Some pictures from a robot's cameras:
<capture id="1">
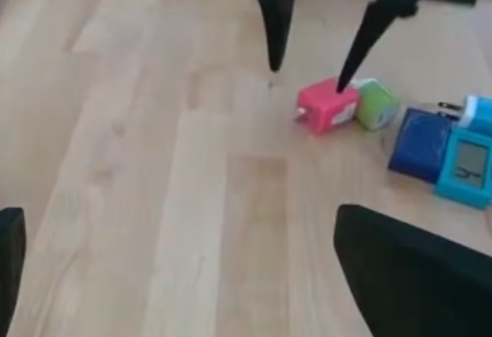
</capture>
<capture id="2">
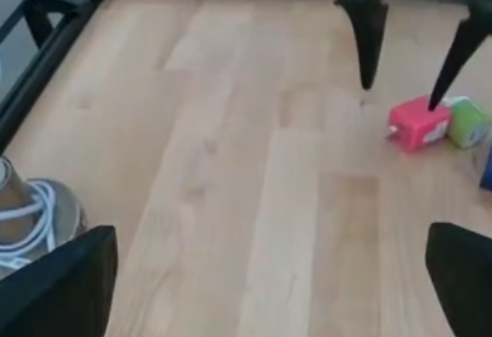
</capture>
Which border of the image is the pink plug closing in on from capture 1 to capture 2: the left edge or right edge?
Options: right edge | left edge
right edge
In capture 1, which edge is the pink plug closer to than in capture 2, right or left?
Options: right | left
left
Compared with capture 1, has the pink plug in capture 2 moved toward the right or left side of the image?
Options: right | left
right
